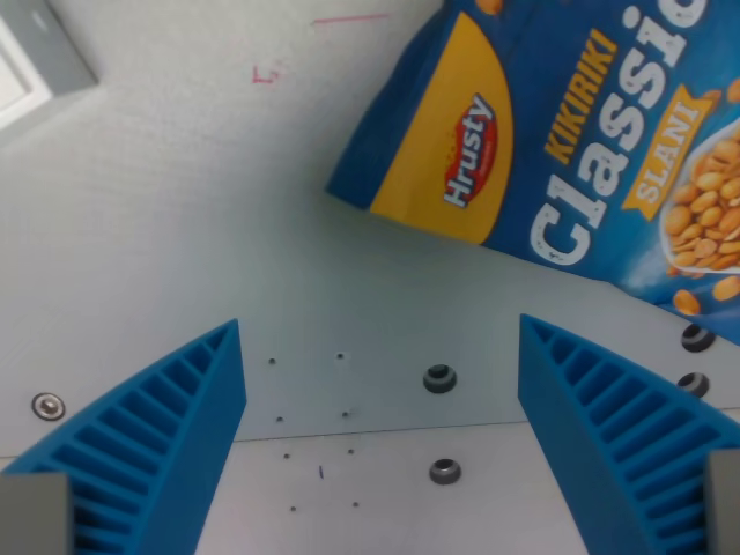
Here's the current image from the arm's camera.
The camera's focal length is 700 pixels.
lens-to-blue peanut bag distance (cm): 29.3
